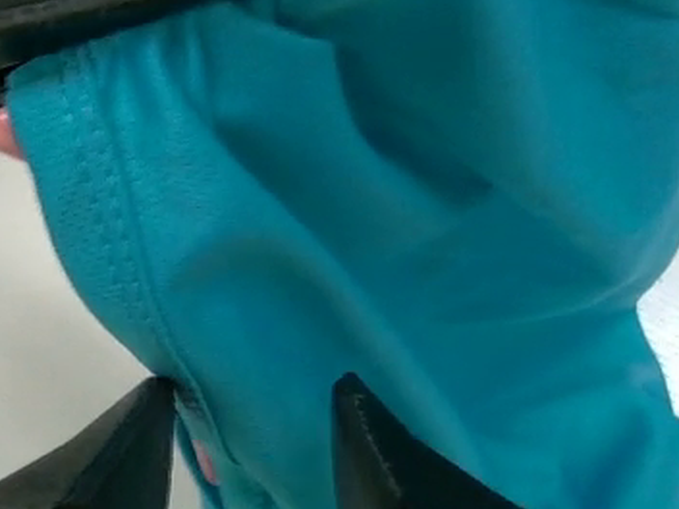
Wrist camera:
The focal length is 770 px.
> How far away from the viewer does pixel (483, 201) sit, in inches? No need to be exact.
6 in
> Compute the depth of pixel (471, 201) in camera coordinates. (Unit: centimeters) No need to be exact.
16 cm
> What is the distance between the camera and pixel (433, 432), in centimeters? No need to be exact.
18 cm
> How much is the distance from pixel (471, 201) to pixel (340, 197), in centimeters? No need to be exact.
3 cm
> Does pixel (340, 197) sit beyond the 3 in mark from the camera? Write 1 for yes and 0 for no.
1
